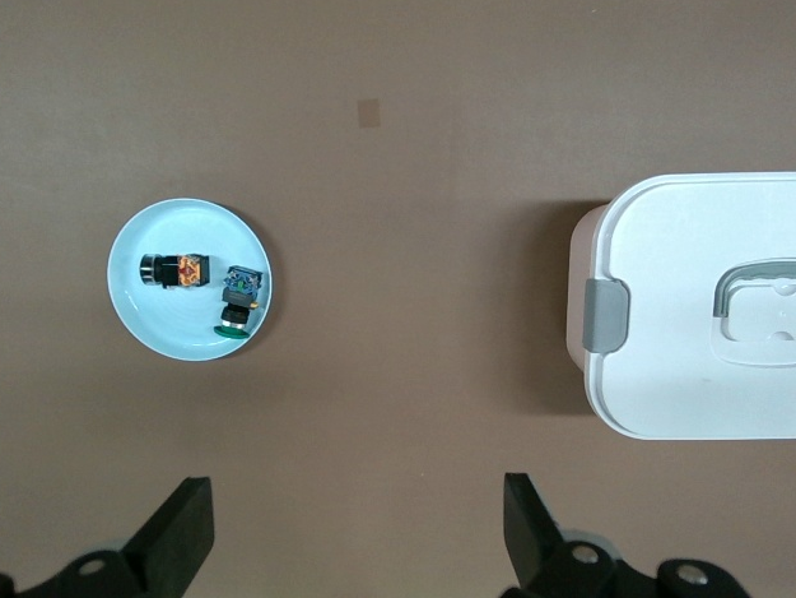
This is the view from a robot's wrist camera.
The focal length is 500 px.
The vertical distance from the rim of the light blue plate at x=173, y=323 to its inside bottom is 1.6 centimeters.
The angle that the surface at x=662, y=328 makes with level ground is 1°.
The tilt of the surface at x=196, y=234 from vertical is 88°.
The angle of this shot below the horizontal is 80°.
